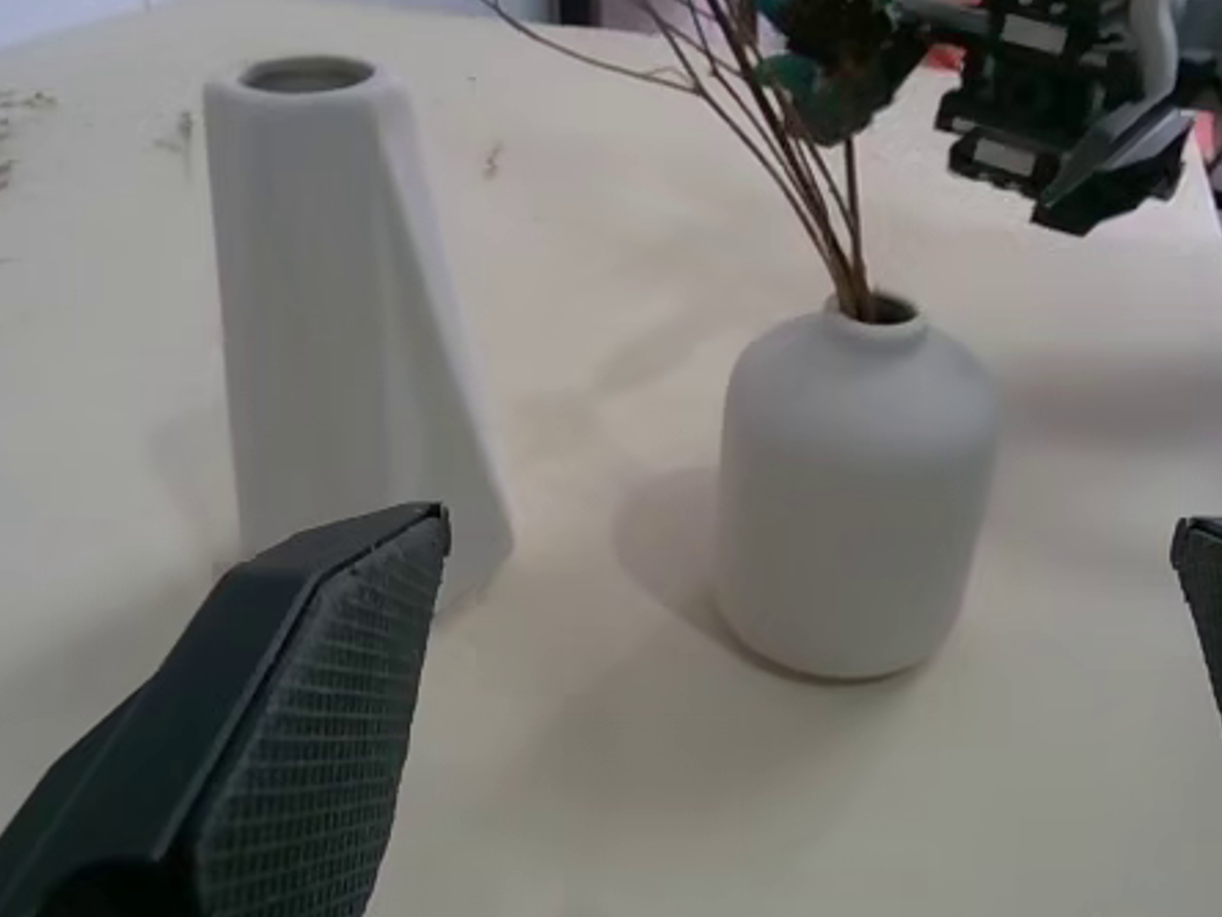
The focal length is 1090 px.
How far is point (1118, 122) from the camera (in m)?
0.311
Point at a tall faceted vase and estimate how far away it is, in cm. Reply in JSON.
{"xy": [350, 389], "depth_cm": 26.6}
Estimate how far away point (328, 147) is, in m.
0.236
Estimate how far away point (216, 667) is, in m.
0.068
